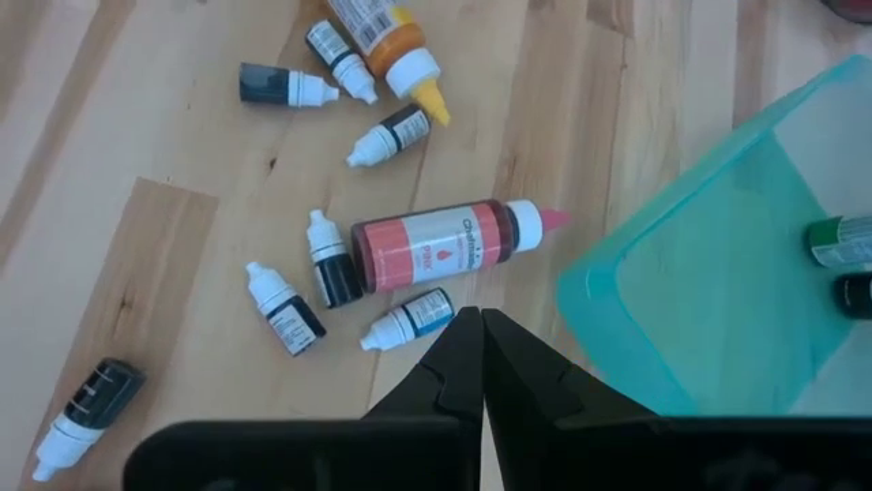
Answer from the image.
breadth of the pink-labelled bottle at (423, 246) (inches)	1.3
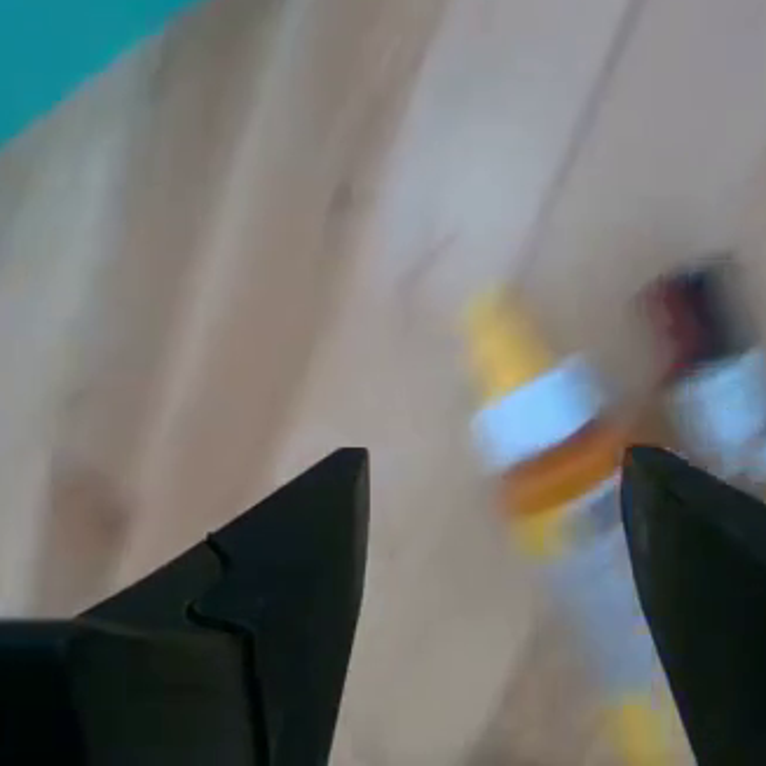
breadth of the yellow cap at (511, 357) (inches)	0.6
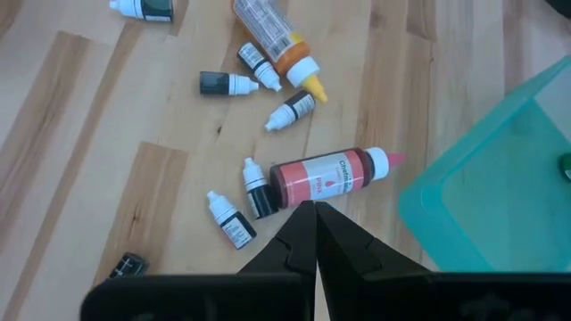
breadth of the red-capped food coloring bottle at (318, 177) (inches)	1.3
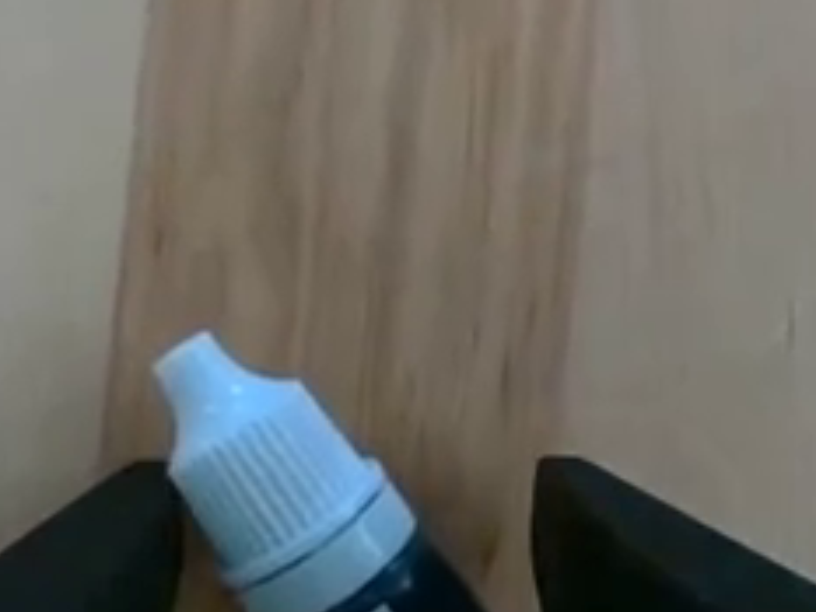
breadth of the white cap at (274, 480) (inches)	0.5
